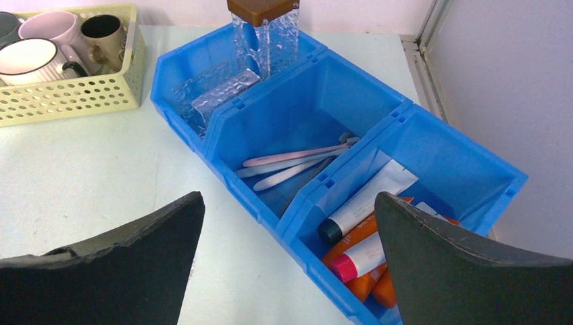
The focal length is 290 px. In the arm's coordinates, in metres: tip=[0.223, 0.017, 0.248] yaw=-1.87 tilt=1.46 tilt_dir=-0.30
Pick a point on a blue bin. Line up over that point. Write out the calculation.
Blue bin: at (468, 185)
Where the gripper would land: (290, 287)
Gap right in the picture ≈ 0.230 m
Gap up in the picture ≈ 0.113 m
Picture right, in the arm's axes = (cos(yaw), sin(yaw)) = (cos(-1.87), sin(-1.87)) = (-0.295, -0.956)
Picture up, in the arm's axes = (-sin(yaw), cos(yaw)) = (0.956, -0.295)
Move = gap right × picture right + gap up × picture up = 0.230 × (-0.295, -0.956) + 0.113 × (0.956, -0.295) = (0.040, -0.253) m
New position = tip + move = (0.223, 0.017) + (0.040, -0.253) = (0.263, -0.236) m
Distance to move = √(0.040² + (-0.253)²) = 0.256 m
Lined up already (within 0.02 m)? 0.256 ≥ 0.02, so no
